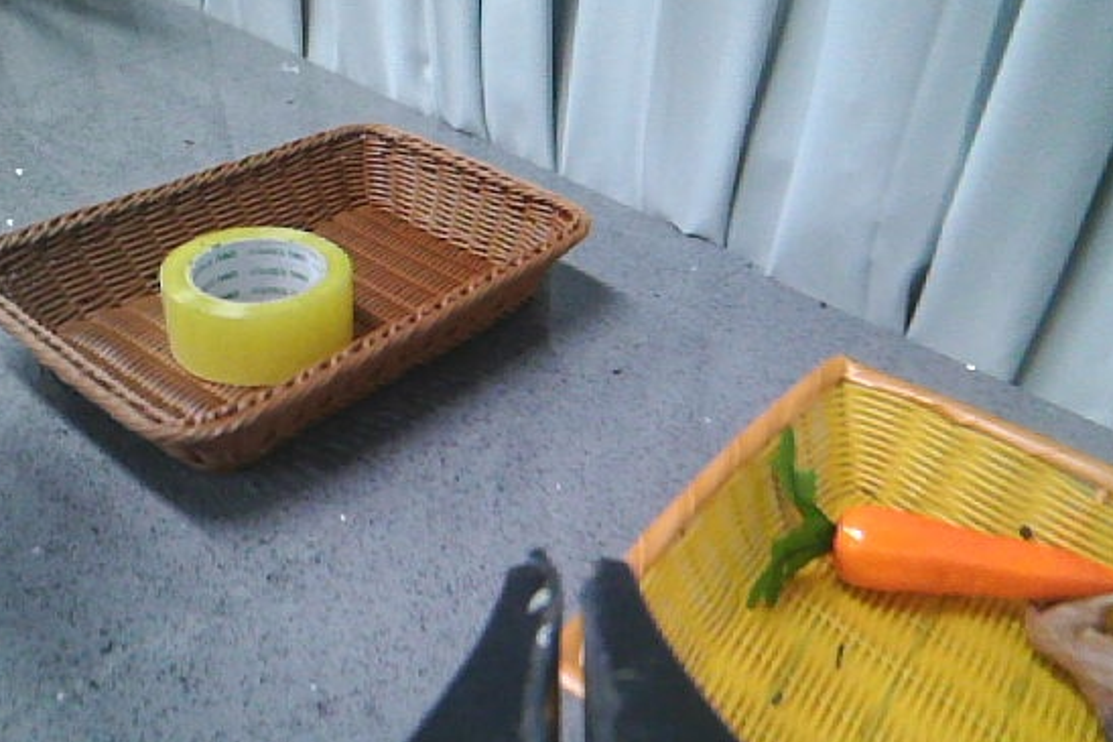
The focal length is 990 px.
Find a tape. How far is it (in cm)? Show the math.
Location: (252, 328)
Endpoints: (163, 306), (352, 306)
Size in the image = 352 - 163 = 189 px
Real size ≈ 10.5 cm
Distance = focal length × real size / size in the image = 990 × 10.5 / 189 = 55.0 cm
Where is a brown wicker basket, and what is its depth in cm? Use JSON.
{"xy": [451, 240], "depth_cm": 74.8}
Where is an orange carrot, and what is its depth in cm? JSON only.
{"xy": [884, 547], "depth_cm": 47.9}
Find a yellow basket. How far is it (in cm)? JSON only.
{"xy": [906, 714], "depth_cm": 44.4}
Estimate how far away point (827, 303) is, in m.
0.74
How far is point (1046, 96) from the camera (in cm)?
58.2
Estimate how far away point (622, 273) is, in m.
0.76
